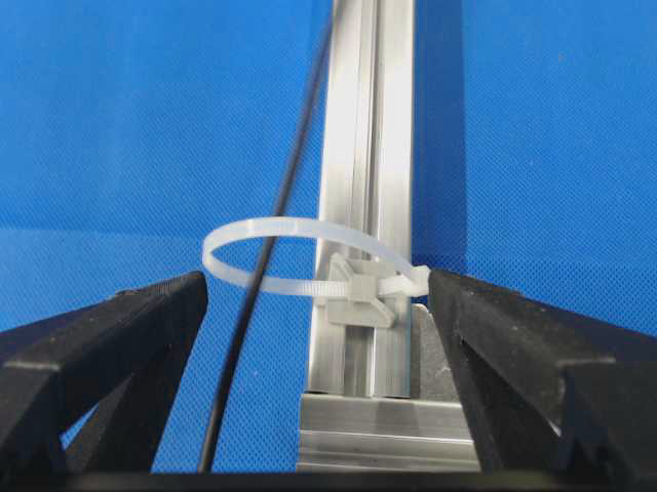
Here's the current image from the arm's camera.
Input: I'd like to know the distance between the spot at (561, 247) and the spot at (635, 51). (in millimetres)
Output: Approximately 98 millimetres.
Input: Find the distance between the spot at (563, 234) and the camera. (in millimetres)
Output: Approximately 242 millimetres.
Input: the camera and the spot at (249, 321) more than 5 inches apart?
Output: Yes.
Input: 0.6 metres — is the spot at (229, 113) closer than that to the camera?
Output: Yes.
